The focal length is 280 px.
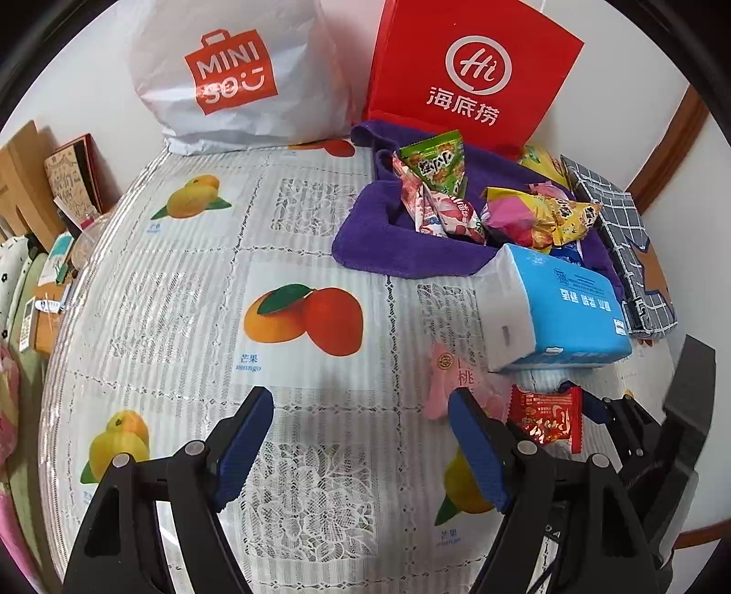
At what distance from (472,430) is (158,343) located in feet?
0.649

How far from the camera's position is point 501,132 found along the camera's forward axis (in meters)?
0.283

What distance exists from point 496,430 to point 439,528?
111mm

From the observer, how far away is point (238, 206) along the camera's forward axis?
0.229m

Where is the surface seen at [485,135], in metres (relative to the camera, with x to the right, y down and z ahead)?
(0.167, -0.244, 0.292)

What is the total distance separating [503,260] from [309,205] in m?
0.175

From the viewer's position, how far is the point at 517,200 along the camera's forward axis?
214mm

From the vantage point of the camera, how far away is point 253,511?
126 millimetres

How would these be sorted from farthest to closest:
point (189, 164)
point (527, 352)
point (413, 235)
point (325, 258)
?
point (189, 164)
point (325, 258)
point (413, 235)
point (527, 352)

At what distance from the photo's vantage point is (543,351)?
0.152 m

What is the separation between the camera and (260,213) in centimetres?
22.9

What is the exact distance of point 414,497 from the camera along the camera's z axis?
0.478 ft

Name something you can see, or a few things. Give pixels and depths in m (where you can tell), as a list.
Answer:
- grey checked pouch (626, 247)
- white Miniso bag (228, 78)
- purple towel (379, 238): 0.199 m
- red paper bag (470, 73)

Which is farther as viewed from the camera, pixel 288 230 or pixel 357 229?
pixel 288 230

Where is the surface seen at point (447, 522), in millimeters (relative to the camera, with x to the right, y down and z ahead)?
(55, 131, 138)

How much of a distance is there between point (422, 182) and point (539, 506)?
0.263 metres

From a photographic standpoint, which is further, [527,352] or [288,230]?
[288,230]

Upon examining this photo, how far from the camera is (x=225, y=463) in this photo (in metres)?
0.067
